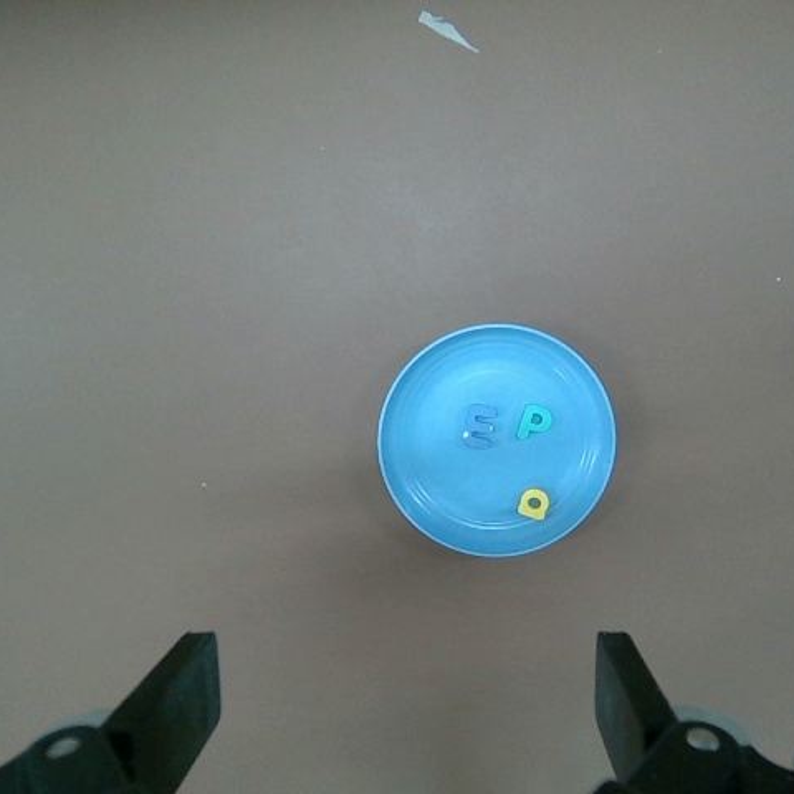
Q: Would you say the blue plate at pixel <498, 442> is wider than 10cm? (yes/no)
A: Yes.
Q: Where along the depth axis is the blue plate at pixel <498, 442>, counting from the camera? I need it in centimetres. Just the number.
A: 54.9
